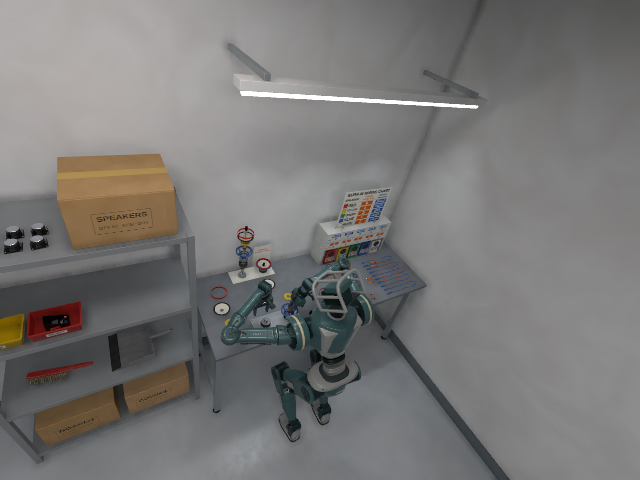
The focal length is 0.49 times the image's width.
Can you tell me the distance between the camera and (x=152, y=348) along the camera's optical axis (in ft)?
6.301

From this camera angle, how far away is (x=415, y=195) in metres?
2.507

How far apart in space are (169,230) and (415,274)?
1905 mm

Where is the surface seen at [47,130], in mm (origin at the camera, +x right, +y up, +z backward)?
(-1043, 419, -1240)

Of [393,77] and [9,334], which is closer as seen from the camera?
[9,334]

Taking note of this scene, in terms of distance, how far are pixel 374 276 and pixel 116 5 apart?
207.1cm

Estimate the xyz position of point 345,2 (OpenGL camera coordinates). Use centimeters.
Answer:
(11.7, 108.8, -148.5)

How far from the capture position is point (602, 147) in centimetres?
150.9

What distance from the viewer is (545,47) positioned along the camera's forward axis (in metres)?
1.630

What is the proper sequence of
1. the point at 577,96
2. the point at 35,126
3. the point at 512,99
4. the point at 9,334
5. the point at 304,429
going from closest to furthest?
1. the point at 35,126
2. the point at 9,334
3. the point at 577,96
4. the point at 512,99
5. the point at 304,429

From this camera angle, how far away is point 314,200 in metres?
2.203

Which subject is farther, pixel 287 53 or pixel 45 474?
pixel 45 474

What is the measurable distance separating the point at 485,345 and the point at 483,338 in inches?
1.90

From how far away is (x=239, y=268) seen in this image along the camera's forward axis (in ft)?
7.421

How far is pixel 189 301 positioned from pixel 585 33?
229.0 cm

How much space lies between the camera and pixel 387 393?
262.9cm

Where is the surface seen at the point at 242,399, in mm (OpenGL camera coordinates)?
(-563, -1159, -2354)

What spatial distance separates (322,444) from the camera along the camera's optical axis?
2.239m

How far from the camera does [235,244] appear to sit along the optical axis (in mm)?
2099

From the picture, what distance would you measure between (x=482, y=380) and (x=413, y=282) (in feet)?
2.674

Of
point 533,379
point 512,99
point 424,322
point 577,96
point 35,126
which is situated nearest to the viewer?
point 35,126

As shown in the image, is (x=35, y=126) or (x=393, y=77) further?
(x=393, y=77)

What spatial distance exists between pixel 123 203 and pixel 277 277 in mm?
1227
